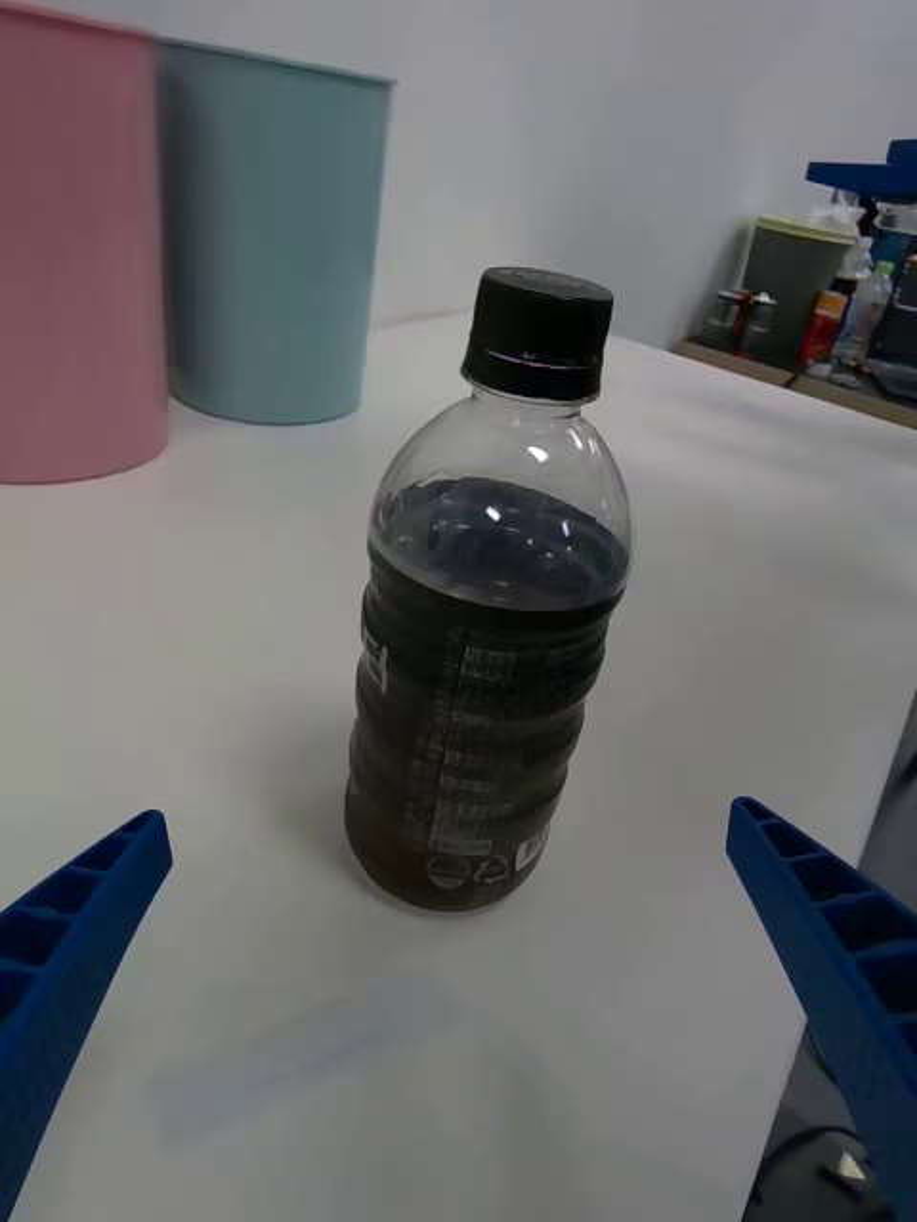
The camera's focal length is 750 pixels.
Prompt: I'm about to grab the PET bottle. How wide is it in cm?
Response: Approximately 6 centimetres.

Prompt: dist the pink bin near <65, 251> to the PET bottle near <488, 631> in cm?
Response: Somewhere around 34 centimetres.

